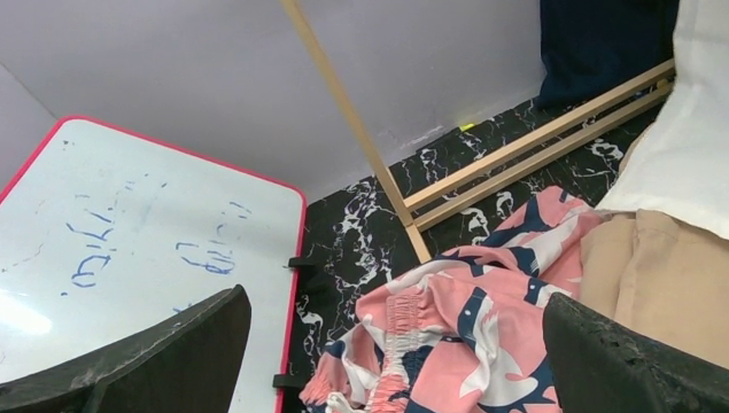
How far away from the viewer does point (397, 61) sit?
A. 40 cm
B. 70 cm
B. 70 cm

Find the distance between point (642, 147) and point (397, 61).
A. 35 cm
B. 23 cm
A. 35 cm

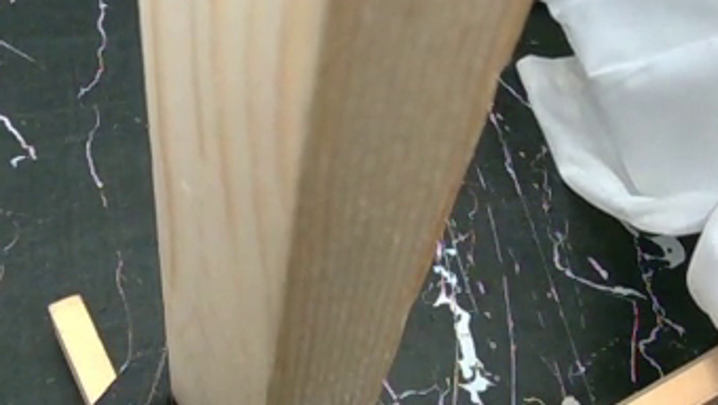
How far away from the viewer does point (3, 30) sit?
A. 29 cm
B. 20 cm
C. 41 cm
C. 41 cm

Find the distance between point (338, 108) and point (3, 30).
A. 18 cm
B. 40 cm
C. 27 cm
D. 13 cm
B. 40 cm

